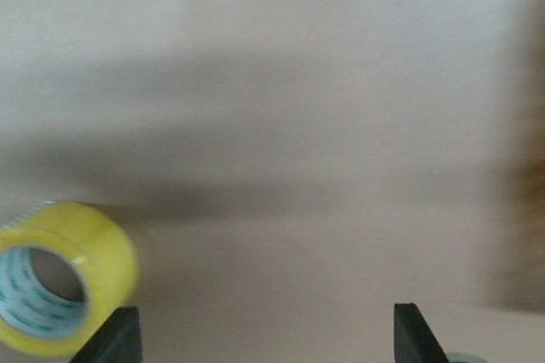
* **the tape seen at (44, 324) left/right of gripper:** Left.
* **the tape distance from viewpoint:** 32.7 cm.
* **Gripper-view vertical move to the tape:** Down.
